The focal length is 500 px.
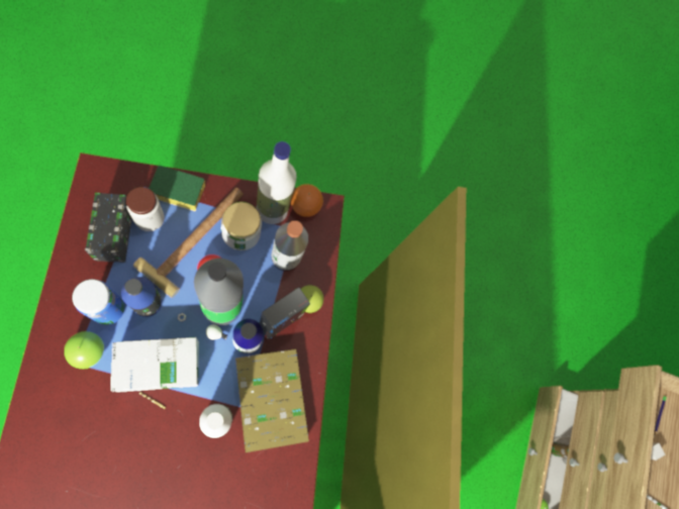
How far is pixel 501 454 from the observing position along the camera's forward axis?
80.10 inches

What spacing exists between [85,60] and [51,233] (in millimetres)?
809

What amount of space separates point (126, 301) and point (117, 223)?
0.183 m

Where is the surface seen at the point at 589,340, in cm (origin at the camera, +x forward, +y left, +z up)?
(225.2, -109.0, -37.8)

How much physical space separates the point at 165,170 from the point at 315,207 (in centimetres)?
35.6

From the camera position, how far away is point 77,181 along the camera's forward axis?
3.719 feet

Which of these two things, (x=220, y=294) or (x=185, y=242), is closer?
(x=220, y=294)

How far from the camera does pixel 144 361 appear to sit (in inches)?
39.14

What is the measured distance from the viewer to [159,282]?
1.080 metres

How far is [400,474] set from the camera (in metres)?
1.268

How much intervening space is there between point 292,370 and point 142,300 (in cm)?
34.0

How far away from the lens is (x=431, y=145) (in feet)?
7.824

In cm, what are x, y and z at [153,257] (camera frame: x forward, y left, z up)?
(111.8, 42.0, -0.6)

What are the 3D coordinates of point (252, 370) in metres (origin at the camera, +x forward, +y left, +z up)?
(1.058, 0.185, -0.244)

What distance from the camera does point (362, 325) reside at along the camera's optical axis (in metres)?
1.945

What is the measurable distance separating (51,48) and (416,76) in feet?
5.483

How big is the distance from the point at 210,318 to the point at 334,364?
3.400 feet

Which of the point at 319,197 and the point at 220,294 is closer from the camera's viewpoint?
the point at 220,294

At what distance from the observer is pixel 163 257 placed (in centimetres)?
112.2

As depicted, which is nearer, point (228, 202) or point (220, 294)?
point (220, 294)

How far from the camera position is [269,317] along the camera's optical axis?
0.963 m
